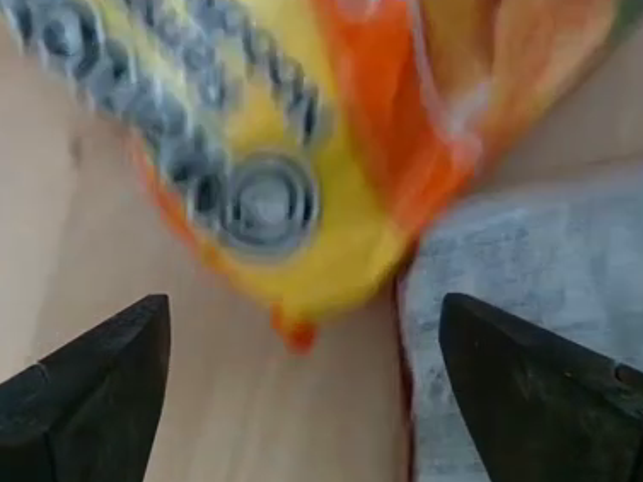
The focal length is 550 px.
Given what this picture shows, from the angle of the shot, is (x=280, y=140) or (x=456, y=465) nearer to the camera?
(x=280, y=140)

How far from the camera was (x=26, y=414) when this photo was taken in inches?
2.32

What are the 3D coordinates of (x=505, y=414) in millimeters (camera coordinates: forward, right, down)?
(88, 28, 27)

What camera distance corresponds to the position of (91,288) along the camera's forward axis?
0.131 metres

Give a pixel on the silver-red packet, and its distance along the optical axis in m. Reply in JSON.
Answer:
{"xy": [631, 263], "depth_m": 0.140}

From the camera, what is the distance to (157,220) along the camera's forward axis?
13.2 centimetres

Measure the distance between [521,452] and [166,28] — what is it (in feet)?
0.305

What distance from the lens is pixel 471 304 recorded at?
103 millimetres

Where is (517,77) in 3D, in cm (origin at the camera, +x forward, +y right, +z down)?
(12.5, 4.2, -3.6)

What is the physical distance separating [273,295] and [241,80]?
44mm

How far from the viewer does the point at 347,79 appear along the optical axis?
4.26 inches

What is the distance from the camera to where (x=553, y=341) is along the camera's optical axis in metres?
0.088

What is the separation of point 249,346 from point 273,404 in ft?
0.049

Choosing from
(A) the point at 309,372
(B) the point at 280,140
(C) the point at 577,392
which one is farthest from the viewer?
(A) the point at 309,372

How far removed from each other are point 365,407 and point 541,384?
62 mm

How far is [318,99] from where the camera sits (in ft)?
0.354

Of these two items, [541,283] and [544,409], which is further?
[541,283]

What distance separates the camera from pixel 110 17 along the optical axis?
0.100m
